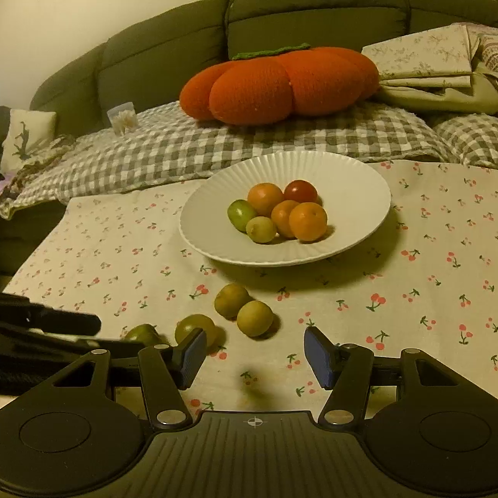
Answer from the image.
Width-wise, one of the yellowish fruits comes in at 0.027 m.
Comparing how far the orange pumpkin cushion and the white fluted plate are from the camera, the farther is the orange pumpkin cushion.
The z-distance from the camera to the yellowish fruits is 0.201 m.
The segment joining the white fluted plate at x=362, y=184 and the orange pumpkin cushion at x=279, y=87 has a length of 0.192 m.
